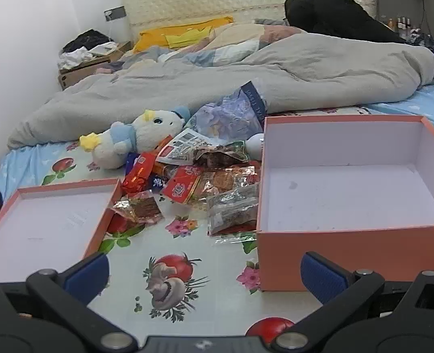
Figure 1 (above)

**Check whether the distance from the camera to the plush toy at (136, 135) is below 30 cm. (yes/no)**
No

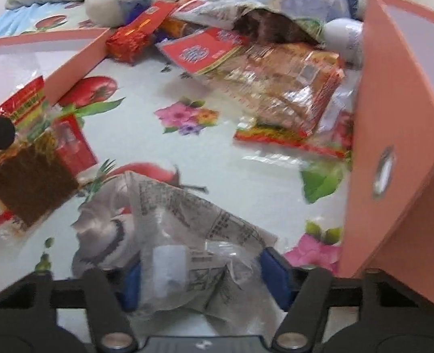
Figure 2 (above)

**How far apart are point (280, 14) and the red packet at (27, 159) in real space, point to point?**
28.7 cm

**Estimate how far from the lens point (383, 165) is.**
13.3 cm

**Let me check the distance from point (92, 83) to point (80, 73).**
2.2 cm

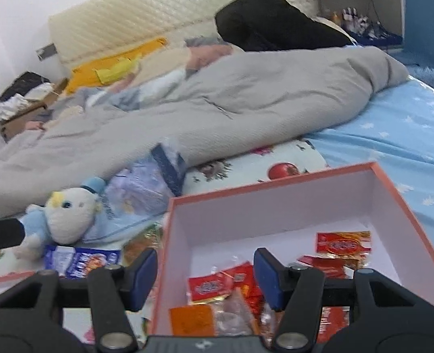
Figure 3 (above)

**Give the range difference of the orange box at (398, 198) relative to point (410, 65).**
-99.0 cm

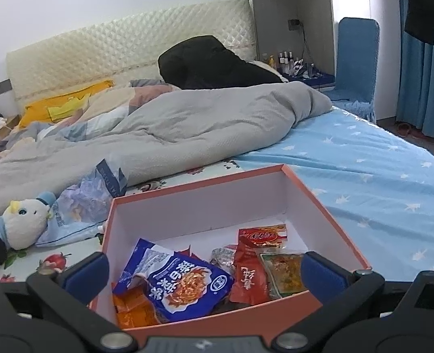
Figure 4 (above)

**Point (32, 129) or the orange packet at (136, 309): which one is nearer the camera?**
The orange packet at (136, 309)

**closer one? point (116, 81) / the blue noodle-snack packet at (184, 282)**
The blue noodle-snack packet at (184, 282)

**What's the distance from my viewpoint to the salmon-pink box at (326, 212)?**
42.3 cm

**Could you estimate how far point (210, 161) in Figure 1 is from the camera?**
59.3 cm

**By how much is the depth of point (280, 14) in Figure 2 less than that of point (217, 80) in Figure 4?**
98.2 cm

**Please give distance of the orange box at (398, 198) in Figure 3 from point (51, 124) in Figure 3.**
125.7 cm

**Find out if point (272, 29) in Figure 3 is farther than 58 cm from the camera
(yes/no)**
Yes

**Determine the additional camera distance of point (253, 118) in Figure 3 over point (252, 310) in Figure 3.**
38.1 cm

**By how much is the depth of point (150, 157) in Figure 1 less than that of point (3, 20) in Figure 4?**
94.3 cm

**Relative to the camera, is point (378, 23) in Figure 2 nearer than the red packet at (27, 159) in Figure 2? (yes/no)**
No

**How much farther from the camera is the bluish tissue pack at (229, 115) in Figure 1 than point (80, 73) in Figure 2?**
37.0 cm

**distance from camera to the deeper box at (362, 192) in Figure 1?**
52.2 cm

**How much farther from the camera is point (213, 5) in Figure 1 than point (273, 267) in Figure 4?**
140.3 cm

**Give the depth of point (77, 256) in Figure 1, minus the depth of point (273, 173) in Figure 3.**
-15.4 cm

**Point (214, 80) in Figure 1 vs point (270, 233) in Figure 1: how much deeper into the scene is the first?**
58.5 cm

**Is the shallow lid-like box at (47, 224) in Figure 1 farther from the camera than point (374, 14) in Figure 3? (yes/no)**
No

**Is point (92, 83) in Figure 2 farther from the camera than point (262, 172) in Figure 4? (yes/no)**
No

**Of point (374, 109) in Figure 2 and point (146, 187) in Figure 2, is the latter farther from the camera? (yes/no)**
No

